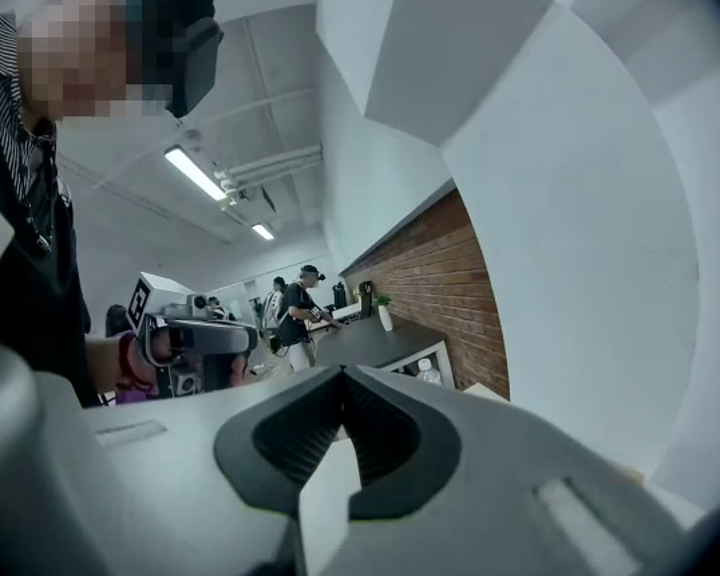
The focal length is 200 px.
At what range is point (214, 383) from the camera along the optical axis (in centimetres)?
19.6

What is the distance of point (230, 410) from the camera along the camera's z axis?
0.05 metres

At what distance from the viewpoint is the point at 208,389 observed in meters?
0.19

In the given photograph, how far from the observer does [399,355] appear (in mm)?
862

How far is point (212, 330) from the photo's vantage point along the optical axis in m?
0.17

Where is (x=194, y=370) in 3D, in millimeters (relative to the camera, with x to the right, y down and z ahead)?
(-189, 100, 187)

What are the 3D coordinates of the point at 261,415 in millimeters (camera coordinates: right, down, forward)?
(-30, 41, 55)

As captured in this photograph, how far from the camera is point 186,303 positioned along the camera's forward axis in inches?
8.33

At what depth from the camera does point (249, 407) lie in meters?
0.06

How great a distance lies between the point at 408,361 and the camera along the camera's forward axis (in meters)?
0.83

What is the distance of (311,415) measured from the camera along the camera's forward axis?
0.252 ft
